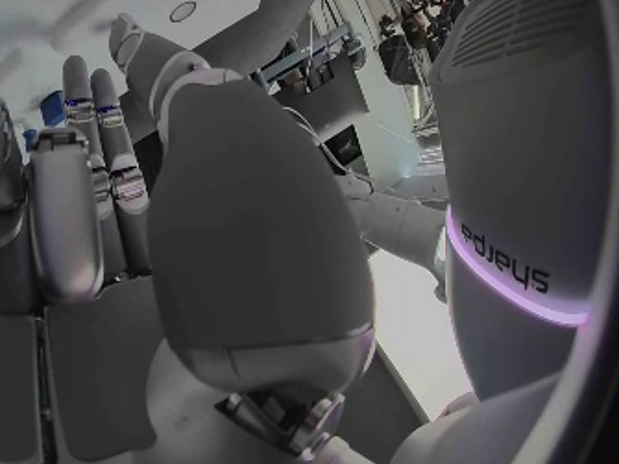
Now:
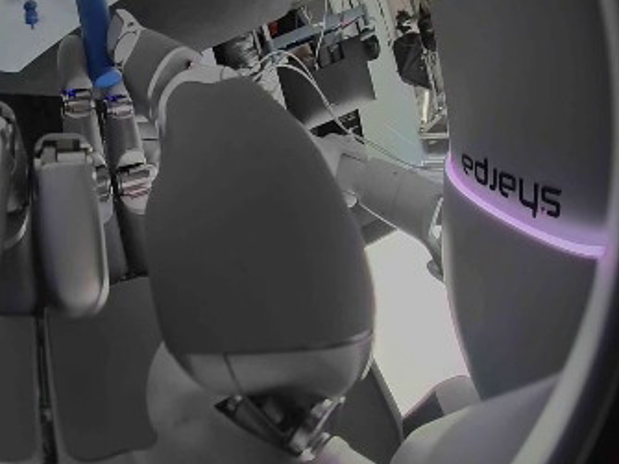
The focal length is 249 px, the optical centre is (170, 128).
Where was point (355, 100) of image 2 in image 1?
[349, 115]
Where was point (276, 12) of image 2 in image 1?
[268, 58]
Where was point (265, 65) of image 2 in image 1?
hidden
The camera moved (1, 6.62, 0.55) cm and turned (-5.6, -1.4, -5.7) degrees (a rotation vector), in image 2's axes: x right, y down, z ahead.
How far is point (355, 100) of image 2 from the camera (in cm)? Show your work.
In image 1: (349, 115)
Lens distortion: too large to triangulate
Depth by eye ~ 123.9 cm
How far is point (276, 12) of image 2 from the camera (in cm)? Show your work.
In image 1: (268, 58)
Lens distortion: too large to triangulate
Depth by eye ~ 58.5 cm
